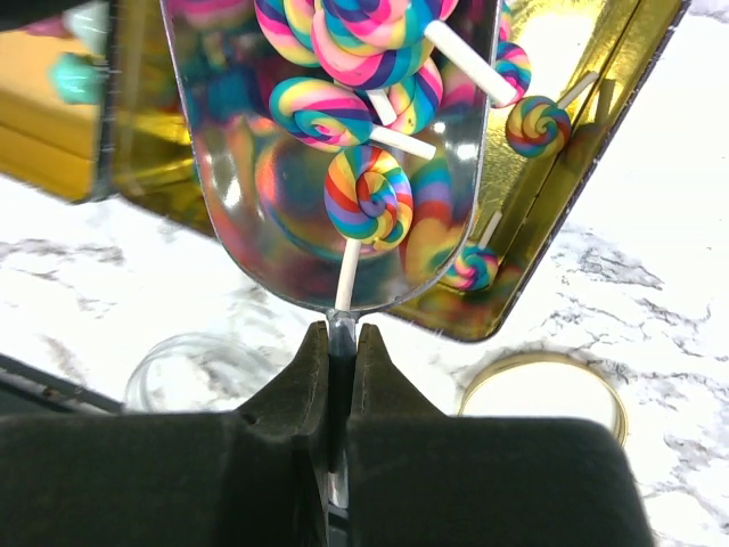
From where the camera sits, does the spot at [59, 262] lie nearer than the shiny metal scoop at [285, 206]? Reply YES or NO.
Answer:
NO
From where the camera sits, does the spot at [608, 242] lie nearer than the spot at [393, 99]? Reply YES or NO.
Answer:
NO
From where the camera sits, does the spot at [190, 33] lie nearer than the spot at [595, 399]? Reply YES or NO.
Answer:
YES
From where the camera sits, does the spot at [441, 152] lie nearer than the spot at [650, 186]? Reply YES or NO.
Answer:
YES
